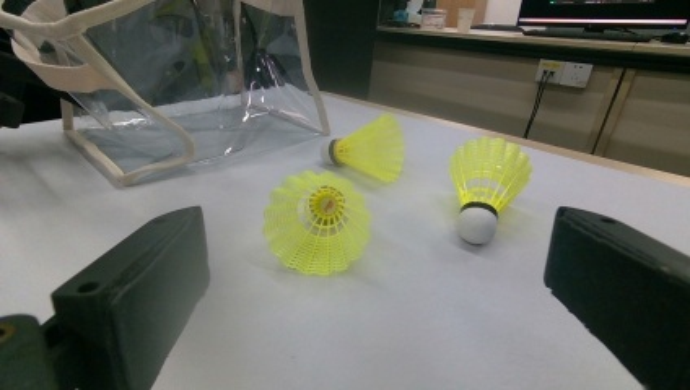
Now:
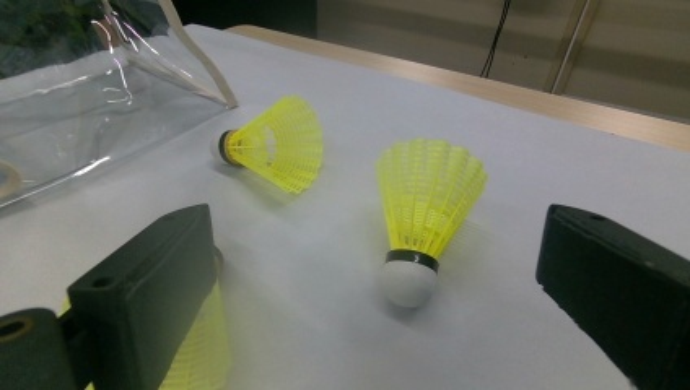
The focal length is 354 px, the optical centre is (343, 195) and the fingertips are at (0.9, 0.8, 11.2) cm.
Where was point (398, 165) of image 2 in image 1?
[469, 153]
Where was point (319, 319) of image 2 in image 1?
[412, 246]
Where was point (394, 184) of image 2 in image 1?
[466, 166]
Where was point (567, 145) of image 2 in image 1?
[597, 175]
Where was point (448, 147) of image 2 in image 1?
[505, 143]
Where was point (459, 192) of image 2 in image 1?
[513, 172]
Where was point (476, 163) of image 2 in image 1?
[524, 157]
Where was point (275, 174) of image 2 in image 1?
[370, 170]
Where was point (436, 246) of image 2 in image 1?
[497, 203]
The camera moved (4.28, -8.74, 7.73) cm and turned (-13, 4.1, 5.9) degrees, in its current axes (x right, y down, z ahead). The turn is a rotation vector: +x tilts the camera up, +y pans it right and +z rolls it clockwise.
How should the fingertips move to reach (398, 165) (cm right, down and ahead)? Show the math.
In image 1: (469, 153)
Lens distortion: small
Corrected for the turn = (469, 153) rotated by (13, -4.1, -5.9) degrees = (438, 58)
Disparity in y = 58 − 165 = -107 px
Pixels from centre = 58 − 195 = -137 px
Depth = (focal length × move down − pixels from centre × move ahead) ÷ disparity = (354 × (-8.74) − (-137) × 7.73) ÷ (-107) = (-3093.96 − (-1059.01)) ÷ (-107) = -2034.95 ÷ (-107) = 19.0 cm
Right of the camera = (x − centre x) × depth ÷ focal length = (398 − 343) × 19.0 ÷ 354 = 3.0 cm
Down from the camera = (y − centre y) × depth ÷ focal length = (165 − 195) × 19.0 ÷ 354 = -1.6 cm
From the fingertips = (right, down, depth) − fingertips = (3.0, -1.6, 19.0) − (0.9, 0.8, 11.2) = (2.1, -2.4, 7.8) cm
If I closed now, would that point be between the fingertips? no
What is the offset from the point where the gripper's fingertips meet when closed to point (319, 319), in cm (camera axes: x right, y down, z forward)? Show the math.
In image 1: (412, 246)
Lens distortion: small
Corrected for the turn = (412, 246) rotated by (13, -4.1, -5.9) degrees = (386, 159)
Disparity in y = 159 − 319 = -160 px
Pixels from centre = 159 − 195 = -36 px
Depth = (focal length × move down − pixels from centre × move ahead) ÷ disparity = (354 × (-8.74) − (-36) × 7.73) ÷ (-160) = (-3093.96 − (-278.28)) ÷ (-160) = -2815.68 ÷ (-160) = 17.6 cm
Right of the camera = (x − centre x) × depth ÷ focal length = (319 − 343) × 17.6 ÷ 354 = -1.2 cm
Down from the camera = (y − centre y) × depth ÷ focal length = (319 − 195) × 17.6 ÷ 354 = 6.2 cm
From the fingertips = (right, down, depth) − fingertips = (-1.2, 6.2, 17.6) − (0.9, 0.8, 11.2) = (-2.1, 5.4, 6.4) cm
If I closed now, would that point be between the fingertips? no
